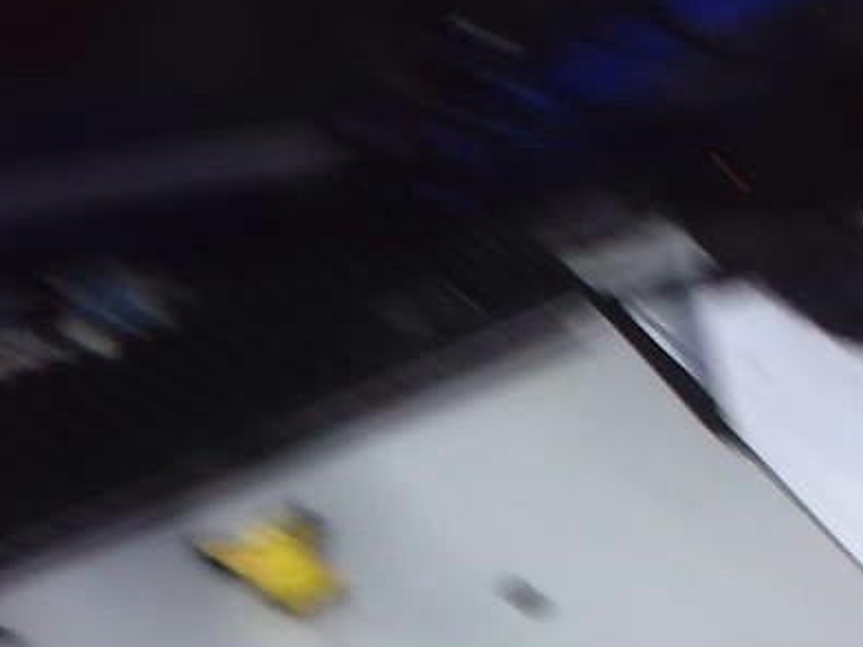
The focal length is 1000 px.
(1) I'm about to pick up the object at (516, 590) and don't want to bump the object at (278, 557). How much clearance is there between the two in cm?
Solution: ~8.1 centimeters
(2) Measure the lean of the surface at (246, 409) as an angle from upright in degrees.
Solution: ~84 degrees
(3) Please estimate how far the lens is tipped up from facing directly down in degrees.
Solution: ~59 degrees
